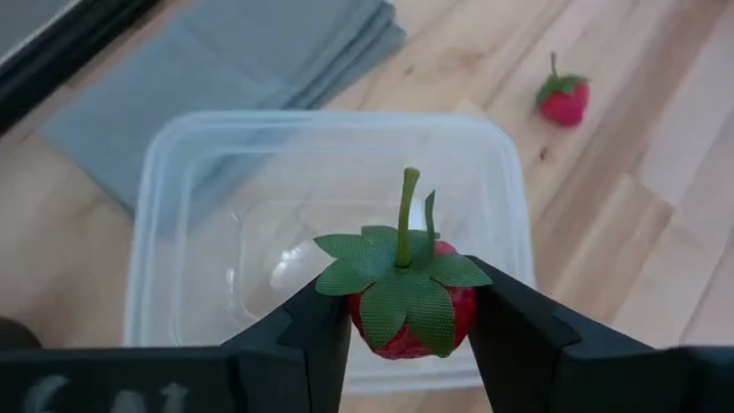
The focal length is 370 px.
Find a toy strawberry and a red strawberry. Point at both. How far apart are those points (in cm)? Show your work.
Toy strawberry: at (406, 279), depth ≈ 8.5 cm
Red strawberry: at (404, 348), depth ≈ 8.3 cm
Difference across the image ≈ 1.5 cm
Depth difference = 8.5 - 8.3 = 0.2 cm
Total distance = sqrt(difference across the image^2 + depth difference^2) = sqrt(1.5^2 + 0.2^2) = 1.5 cm
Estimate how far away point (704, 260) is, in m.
0.266
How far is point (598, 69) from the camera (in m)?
0.296
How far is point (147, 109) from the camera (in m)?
0.241
